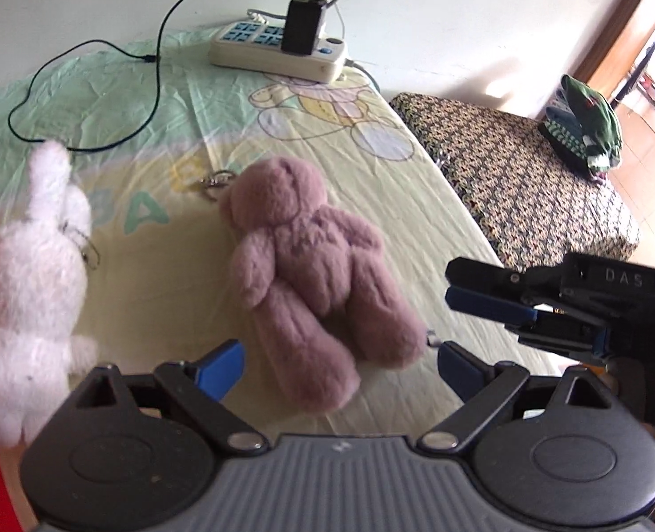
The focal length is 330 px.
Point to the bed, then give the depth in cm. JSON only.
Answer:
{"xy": [156, 280], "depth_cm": 19.1}

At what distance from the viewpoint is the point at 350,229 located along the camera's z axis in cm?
18.7

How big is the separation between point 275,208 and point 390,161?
16.1 centimetres

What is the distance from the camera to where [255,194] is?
7.01 inches

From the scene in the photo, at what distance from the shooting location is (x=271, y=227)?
0.179m

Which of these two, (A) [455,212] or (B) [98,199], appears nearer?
(B) [98,199]

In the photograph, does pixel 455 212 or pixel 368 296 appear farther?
pixel 455 212

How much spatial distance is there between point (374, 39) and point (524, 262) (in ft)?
1.597

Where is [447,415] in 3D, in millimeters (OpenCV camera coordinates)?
(74, 95, 184)

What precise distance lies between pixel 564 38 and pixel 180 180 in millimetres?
1047

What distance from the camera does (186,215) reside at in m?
0.220

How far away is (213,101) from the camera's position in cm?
29.4

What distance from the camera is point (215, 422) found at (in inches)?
2.61

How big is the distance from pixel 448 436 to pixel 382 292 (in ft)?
0.393

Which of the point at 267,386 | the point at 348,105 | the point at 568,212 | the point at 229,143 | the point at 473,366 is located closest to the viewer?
the point at 473,366

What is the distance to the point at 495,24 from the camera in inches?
21.05

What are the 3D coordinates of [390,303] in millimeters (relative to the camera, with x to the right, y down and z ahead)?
(34, 20, 177)

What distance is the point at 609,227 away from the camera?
60.0cm
